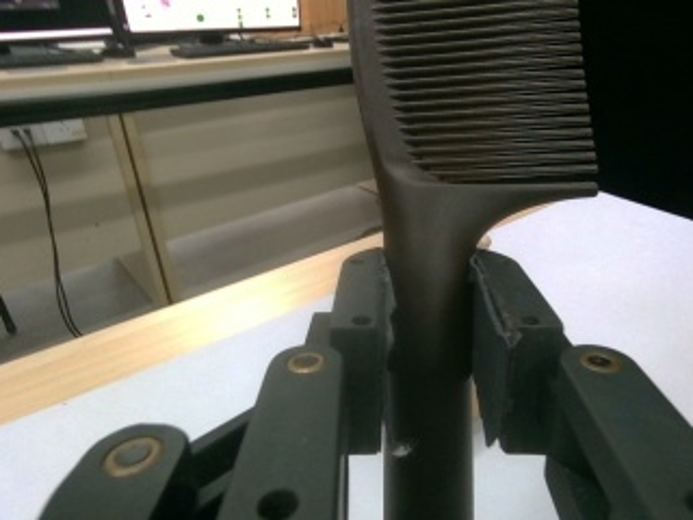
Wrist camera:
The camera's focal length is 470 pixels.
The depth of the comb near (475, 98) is 8.8 cm.
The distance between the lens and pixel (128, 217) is 136.3 cm.
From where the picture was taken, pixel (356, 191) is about 237.9 cm away.
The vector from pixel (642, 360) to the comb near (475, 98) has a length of 30.6 cm.
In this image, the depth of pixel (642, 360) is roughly 31.2 cm.
